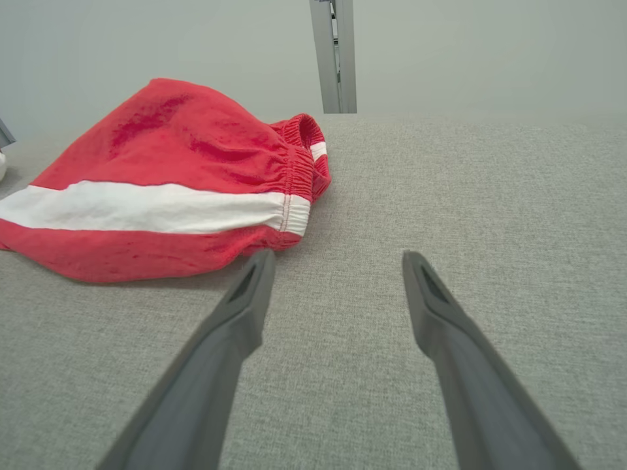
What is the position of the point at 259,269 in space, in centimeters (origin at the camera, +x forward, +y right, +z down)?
(9.7, -1.6, 1.0)

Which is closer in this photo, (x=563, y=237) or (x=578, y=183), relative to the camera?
(x=563, y=237)

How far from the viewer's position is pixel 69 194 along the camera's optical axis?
0.226 metres

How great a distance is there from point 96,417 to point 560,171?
0.346m

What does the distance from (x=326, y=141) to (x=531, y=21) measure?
48.5 centimetres

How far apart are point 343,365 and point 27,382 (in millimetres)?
178

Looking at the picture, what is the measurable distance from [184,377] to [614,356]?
0.184m

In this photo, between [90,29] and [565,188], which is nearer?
[565,188]

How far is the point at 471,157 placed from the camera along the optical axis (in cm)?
27.6

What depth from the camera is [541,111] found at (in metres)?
0.347

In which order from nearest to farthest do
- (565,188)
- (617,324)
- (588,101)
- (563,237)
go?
(617,324) → (563,237) → (565,188) → (588,101)

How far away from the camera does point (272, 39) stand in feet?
2.102

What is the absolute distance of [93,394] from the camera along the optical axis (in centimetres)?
17.0

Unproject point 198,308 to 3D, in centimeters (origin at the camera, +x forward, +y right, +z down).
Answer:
(19.5, -6.8, 4.4)

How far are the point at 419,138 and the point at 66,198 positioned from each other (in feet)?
0.981

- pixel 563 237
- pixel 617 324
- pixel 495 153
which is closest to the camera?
pixel 617 324

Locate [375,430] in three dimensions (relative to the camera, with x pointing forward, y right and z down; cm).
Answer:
(13.8, 2.7, 8.4)

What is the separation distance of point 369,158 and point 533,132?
168mm

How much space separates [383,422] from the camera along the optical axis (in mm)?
140

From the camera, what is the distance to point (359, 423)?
0.141 meters

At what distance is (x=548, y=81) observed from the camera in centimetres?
56.9

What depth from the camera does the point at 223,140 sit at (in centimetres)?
20.4

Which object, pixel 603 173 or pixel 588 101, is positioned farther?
pixel 588 101
